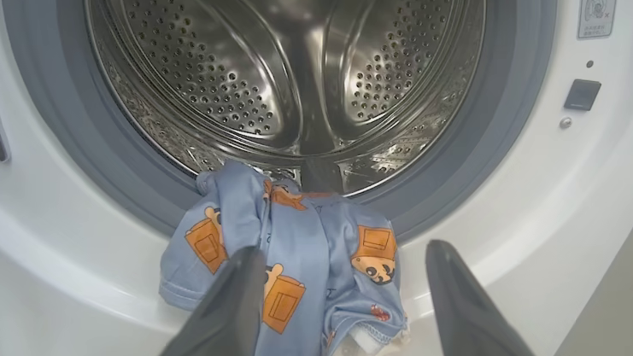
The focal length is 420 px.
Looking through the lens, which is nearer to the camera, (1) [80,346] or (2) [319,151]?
(1) [80,346]

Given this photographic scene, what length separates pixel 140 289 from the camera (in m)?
0.339

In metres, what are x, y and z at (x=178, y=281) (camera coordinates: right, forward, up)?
(-0.098, 0.309, -0.074)

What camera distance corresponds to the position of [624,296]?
2.374ft

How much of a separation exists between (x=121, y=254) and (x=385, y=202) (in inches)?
8.01

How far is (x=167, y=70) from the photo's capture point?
0.602 meters

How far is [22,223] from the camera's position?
29.8 centimetres

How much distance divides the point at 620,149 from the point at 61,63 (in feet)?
1.218

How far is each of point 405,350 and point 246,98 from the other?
41.3 cm

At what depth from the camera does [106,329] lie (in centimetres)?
33.6

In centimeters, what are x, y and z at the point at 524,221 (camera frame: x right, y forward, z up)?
(17.1, 33.0, -3.6)

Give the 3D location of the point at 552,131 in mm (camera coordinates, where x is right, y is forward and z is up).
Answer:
(173, 291, 35)

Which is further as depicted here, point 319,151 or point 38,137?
point 319,151

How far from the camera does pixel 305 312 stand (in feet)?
0.991

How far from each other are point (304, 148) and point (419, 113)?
18.7 cm

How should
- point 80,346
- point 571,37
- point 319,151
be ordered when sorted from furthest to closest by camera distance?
1. point 319,151
2. point 80,346
3. point 571,37

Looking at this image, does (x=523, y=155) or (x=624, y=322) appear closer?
(x=523, y=155)

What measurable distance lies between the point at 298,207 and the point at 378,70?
0.356 meters

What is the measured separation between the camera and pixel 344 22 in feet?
1.859

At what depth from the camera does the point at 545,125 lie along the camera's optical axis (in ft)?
0.949

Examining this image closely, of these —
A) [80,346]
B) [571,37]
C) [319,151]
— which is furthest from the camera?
[319,151]

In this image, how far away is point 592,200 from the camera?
307mm

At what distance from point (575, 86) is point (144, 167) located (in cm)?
31.2
